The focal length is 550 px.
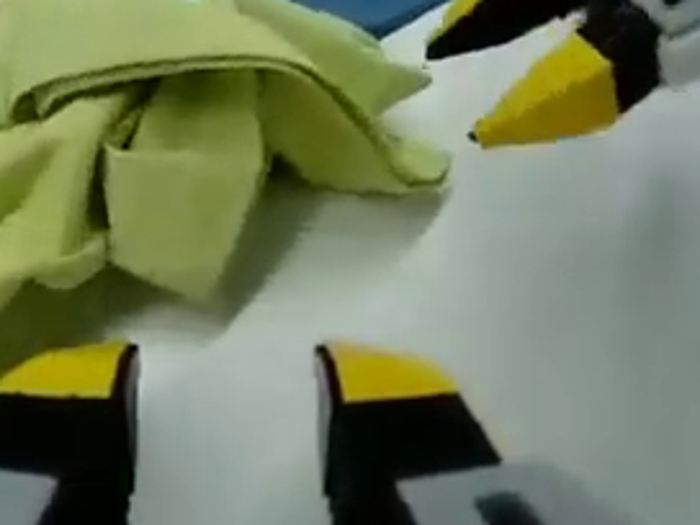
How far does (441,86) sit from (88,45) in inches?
7.18

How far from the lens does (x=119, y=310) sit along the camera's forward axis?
0.14 m

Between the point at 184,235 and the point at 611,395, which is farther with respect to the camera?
the point at 611,395

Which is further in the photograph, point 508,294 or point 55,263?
point 508,294

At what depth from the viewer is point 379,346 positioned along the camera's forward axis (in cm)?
16.6

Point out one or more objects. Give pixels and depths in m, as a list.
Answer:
- white table (557, 286): 0.202 m

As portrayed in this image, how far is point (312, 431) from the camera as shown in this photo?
0.472ft

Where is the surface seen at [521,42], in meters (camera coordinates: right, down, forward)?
(0.122, -0.138, 0.333)

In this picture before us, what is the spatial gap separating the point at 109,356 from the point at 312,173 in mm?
108

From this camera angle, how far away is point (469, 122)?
25.1 centimetres

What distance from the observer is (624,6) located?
14.8 centimetres

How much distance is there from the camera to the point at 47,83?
5.42 inches

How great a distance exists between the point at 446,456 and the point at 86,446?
56mm

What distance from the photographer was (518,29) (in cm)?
18.7

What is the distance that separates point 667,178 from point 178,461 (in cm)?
28.7

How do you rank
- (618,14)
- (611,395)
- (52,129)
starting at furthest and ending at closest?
(611,395) → (618,14) → (52,129)

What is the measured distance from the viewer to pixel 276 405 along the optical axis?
5.70 inches

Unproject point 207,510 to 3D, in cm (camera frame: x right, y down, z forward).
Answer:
(-3.1, 6.3, 12.2)
